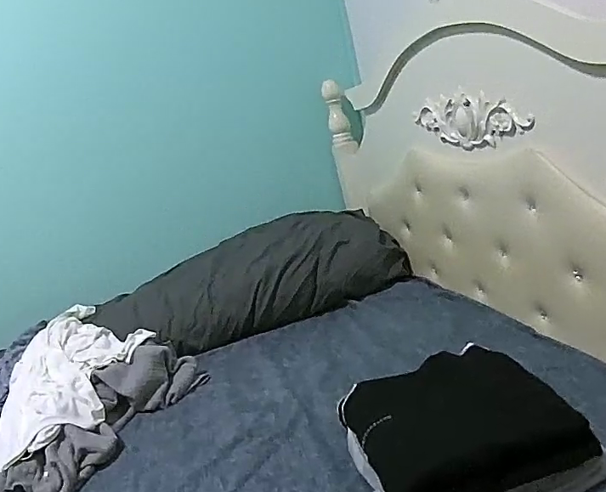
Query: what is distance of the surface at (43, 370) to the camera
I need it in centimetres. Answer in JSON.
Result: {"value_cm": 107.3}
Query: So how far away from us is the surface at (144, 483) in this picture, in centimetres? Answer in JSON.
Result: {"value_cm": 79.0}
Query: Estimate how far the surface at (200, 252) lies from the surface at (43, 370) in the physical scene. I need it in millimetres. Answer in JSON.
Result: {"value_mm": 640}
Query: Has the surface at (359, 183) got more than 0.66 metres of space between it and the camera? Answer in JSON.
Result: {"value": true}
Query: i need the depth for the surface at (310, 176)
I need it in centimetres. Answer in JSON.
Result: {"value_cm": 165.7}
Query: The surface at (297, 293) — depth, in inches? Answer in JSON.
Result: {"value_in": 49.4}
